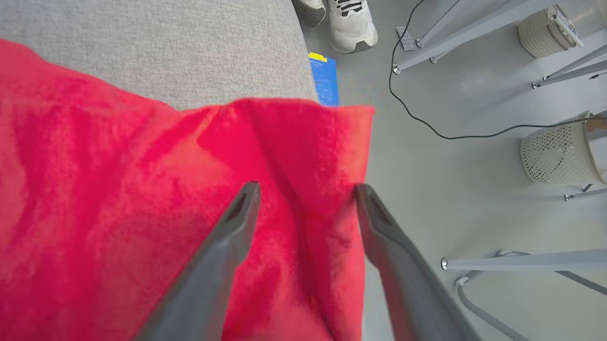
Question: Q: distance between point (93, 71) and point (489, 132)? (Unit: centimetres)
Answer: 152.7 centimetres.

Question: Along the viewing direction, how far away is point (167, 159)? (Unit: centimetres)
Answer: 14.9 centimetres.

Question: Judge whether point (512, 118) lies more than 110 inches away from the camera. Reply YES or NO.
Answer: NO.

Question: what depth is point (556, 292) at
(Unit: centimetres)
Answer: 104.1 centimetres.

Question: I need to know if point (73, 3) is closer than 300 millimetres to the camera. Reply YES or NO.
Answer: YES.

